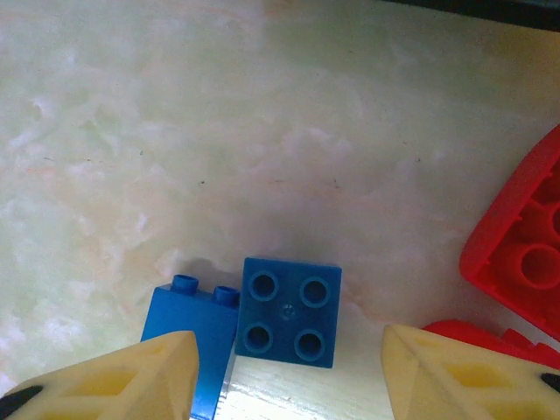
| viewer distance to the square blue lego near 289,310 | 10.7 cm |
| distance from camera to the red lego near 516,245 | 10.3 cm |
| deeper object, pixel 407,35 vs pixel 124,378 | pixel 407,35 |
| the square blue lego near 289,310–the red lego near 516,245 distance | 7.3 cm |
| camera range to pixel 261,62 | 13.6 cm |
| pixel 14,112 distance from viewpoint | 14.6 cm |
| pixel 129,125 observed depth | 14.0 cm |
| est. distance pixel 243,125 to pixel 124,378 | 9.6 cm |
